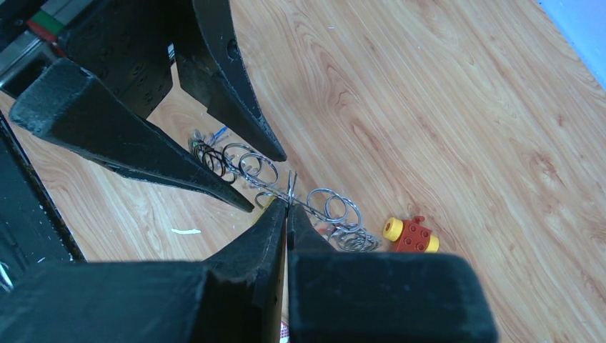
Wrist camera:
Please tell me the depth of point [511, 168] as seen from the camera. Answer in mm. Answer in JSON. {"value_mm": 410}
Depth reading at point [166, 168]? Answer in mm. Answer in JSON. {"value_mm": 127}
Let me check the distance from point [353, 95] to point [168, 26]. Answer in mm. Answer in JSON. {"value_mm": 308}
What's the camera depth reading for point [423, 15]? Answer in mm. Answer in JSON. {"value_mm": 434}
